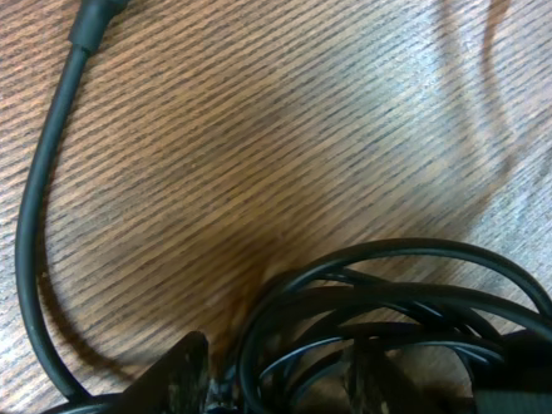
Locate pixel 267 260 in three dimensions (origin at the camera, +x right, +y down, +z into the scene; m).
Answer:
(-0.002, 0.015, 0.116)

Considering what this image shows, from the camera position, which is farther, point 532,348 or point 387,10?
point 387,10

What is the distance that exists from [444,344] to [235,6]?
0.332ft

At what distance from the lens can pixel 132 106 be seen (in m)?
0.10

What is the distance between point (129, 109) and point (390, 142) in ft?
0.25

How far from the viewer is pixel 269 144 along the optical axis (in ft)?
0.37

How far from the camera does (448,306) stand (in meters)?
0.10

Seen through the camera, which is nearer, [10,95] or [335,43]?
[10,95]

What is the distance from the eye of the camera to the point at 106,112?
10.0 centimetres

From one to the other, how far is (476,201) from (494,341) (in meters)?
0.05

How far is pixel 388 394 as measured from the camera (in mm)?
65

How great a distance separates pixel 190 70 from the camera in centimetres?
10.5

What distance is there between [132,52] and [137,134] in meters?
0.02

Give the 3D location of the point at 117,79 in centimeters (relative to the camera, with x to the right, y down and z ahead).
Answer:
(-3.9, -3.1, 10.0)

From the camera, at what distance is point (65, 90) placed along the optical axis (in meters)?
0.10

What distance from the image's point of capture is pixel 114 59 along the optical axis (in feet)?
0.33

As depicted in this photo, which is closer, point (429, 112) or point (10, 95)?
point (10, 95)

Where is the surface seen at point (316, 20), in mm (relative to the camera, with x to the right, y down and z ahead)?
(12, -52, 114)

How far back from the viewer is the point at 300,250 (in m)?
0.12

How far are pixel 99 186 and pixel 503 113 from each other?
0.13 metres
